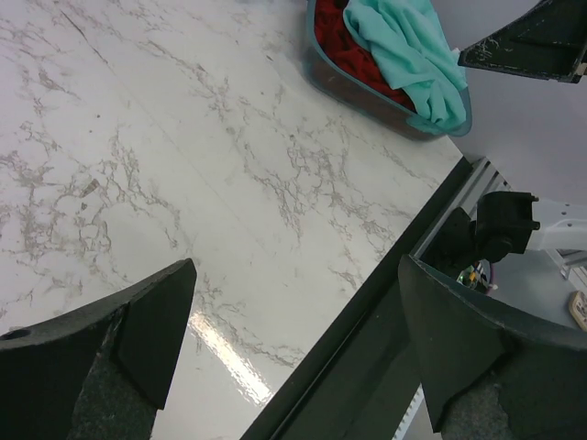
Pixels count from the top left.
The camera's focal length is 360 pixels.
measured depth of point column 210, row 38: 53.9cm
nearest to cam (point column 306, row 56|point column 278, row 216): Point column 278, row 216
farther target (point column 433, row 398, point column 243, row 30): Point column 243, row 30
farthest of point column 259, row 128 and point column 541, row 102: Point column 541, row 102
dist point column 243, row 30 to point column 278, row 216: 32.6cm
